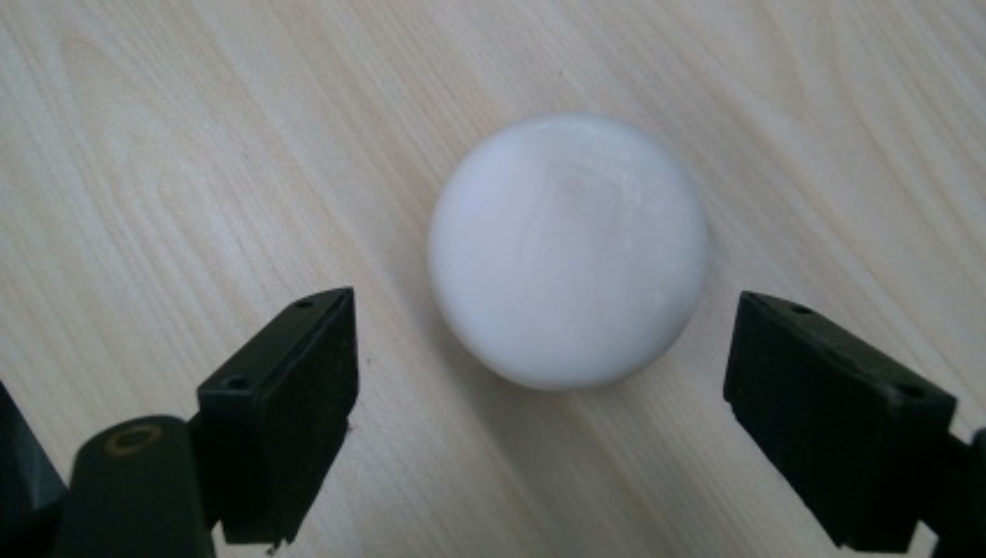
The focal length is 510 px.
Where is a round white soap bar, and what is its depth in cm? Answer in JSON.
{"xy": [566, 242], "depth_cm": 11.1}
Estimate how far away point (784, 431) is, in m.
0.08
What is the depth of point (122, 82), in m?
0.15
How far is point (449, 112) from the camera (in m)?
0.15
